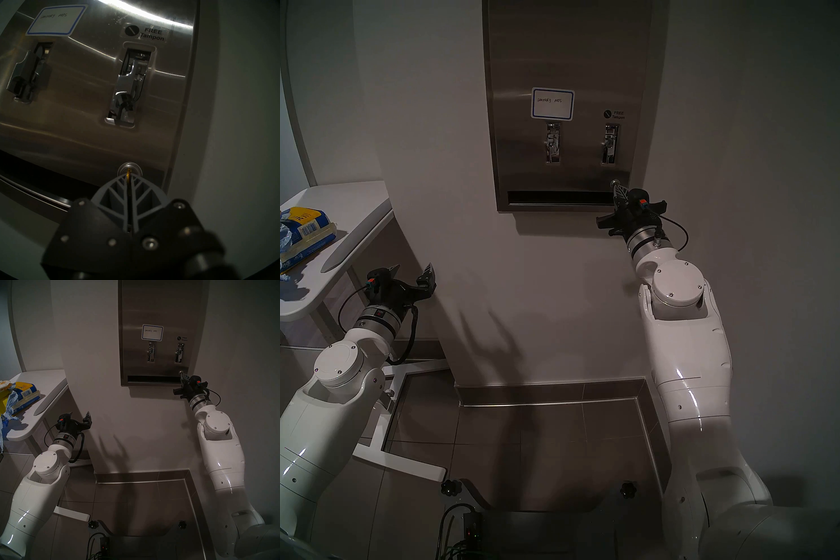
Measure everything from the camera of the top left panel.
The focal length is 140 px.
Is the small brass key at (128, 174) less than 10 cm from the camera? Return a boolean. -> false
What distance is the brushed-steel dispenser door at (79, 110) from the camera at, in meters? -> I'd say 0.142 m.
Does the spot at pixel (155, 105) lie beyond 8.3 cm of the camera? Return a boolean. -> true
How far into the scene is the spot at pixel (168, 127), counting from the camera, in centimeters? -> That's 14.1 cm.
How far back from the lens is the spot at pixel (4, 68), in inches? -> The spot at pixel (4, 68) sits about 5.6 in away.
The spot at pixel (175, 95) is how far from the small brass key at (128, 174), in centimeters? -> The distance is about 9.3 cm.
